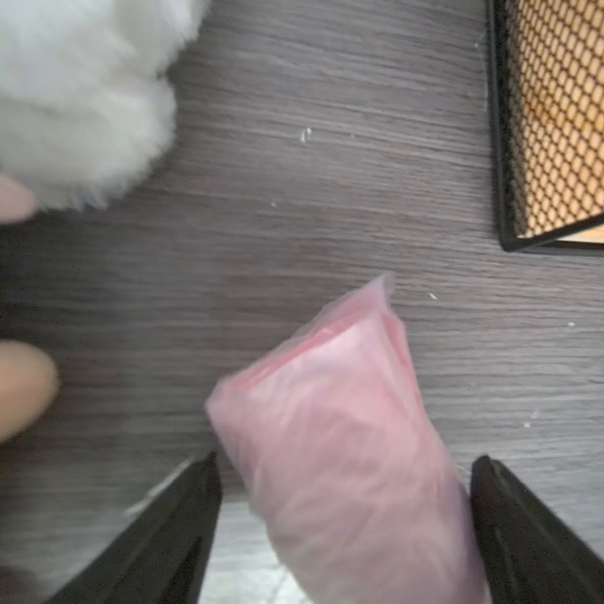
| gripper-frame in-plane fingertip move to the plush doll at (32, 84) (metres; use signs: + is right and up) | [-0.060, 0.092] |
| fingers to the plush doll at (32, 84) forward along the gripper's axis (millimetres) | 14 |
